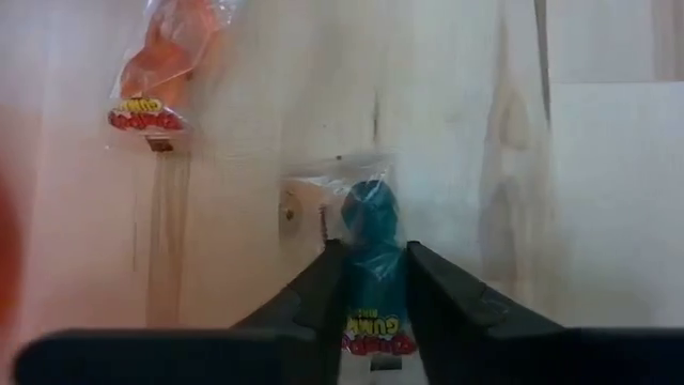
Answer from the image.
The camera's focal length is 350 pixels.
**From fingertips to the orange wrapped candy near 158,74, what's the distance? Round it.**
9 centimeters

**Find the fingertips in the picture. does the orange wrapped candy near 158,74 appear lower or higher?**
Higher

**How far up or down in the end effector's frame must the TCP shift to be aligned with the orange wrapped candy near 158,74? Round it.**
5 centimeters up

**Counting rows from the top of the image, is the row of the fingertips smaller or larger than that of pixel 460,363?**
Smaller

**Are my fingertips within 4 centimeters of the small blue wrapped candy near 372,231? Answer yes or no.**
Yes

